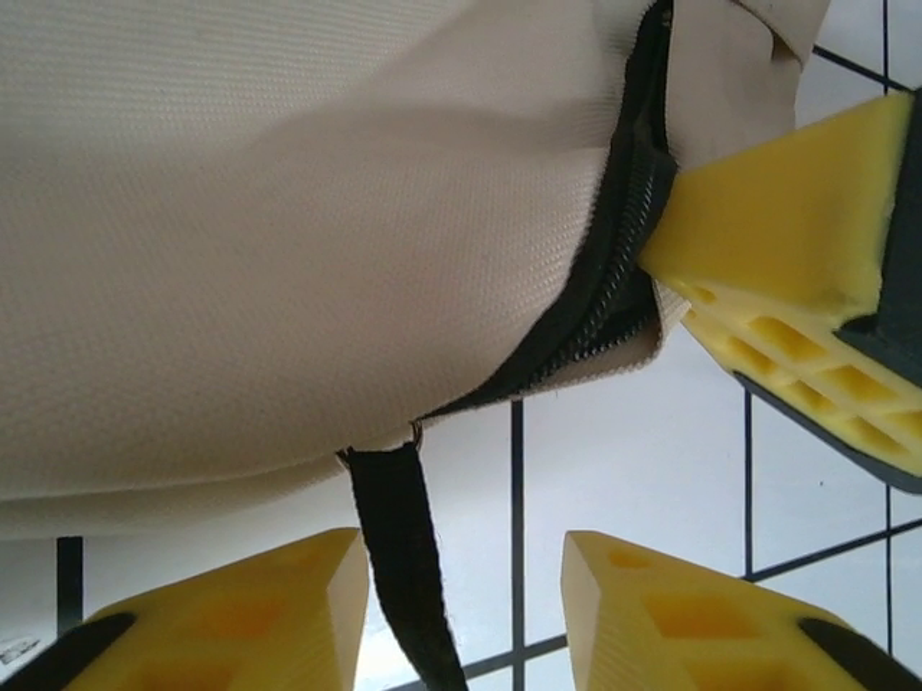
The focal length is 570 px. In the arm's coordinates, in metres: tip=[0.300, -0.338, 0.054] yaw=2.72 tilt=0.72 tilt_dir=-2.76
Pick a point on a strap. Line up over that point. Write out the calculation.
Strap: at (396, 563)
Spot straight below the gripper: (365, 501)
Gap right in the image ~ -0.013 m, ignoring height (the point only appears right of the landing spot because of the viewpoint)
Gap up in the image ~ 0.002 m
Image right, in the arm's axes = (cos(yaw), sin(yaw)) = (cos(2.72), sin(2.72)) = (-0.912, 0.409)
Image up, in the arm's axes = (-sin(yaw), cos(yaw)) = (-0.409, -0.912)
Move = gap right * image right + gap up * image up = -0.013 * (-0.912, 0.409) + 0.002 * (-0.409, -0.912) = (0.011, -0.007) m
New position = tip + move = (0.300, -0.338) + (0.011, -0.007) = (0.311, -0.345) m
Length of the move = sqrt(0.011**2 + (-0.007)**2) = 0.013 m
Lined up already (within 0.02 m)? 0.013 < 0.02, so yes
